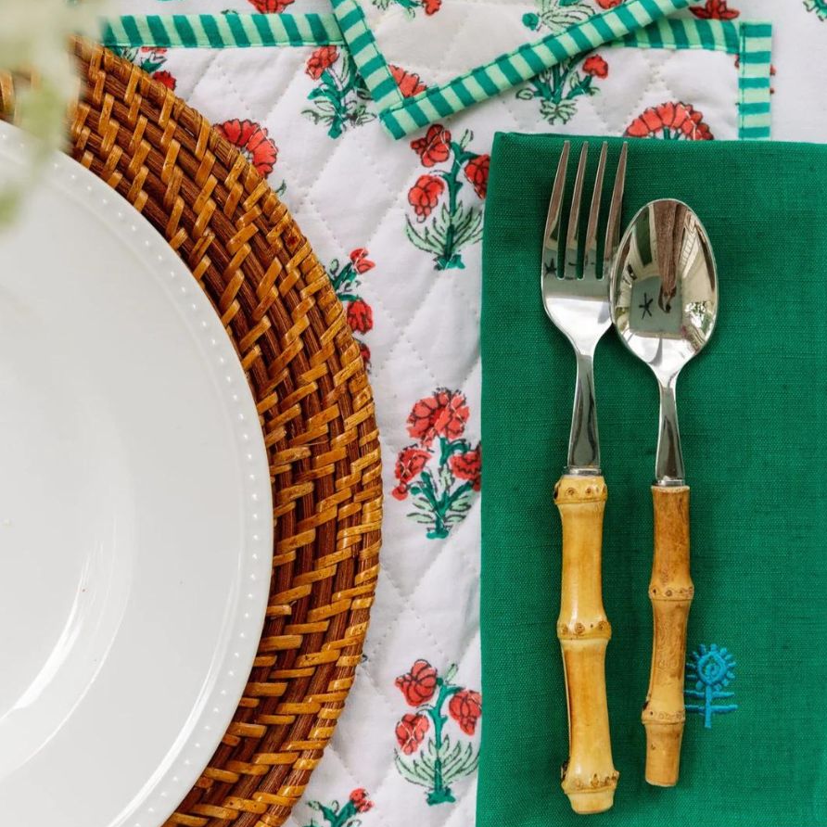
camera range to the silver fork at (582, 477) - 45.4 cm
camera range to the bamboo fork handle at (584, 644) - 45.2 cm
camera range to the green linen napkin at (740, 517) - 47.3 cm
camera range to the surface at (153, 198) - 45.3 cm
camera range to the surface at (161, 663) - 45.0 cm
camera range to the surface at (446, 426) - 47.7 cm
